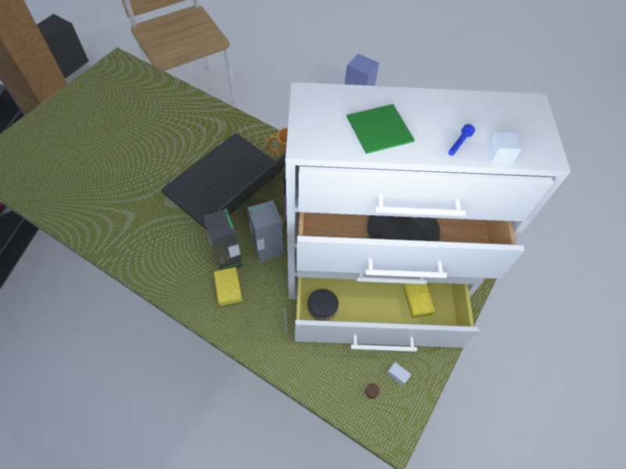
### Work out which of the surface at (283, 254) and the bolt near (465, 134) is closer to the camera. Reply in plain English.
The bolt near (465, 134) is nearer.

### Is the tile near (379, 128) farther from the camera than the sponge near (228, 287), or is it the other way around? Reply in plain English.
That would be the sponge.

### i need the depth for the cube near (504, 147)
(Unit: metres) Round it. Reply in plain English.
0.8 metres or so.

